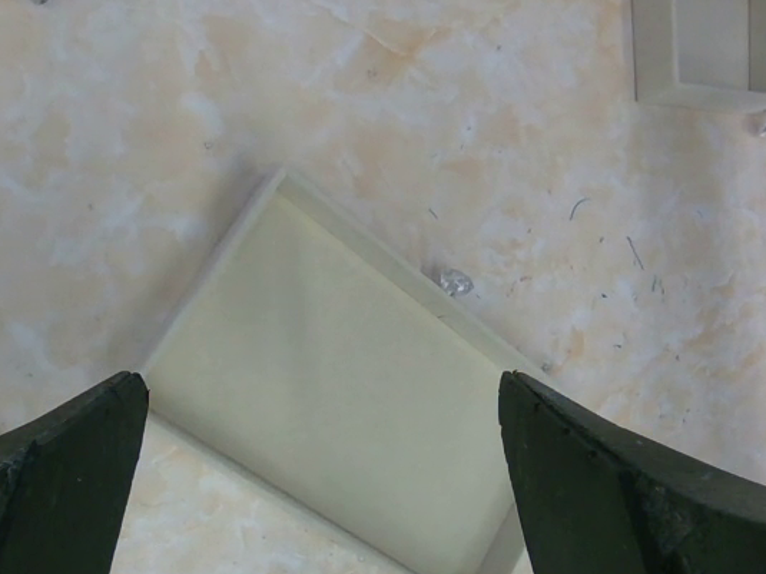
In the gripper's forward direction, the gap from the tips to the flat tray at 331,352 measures 11 centimeters.
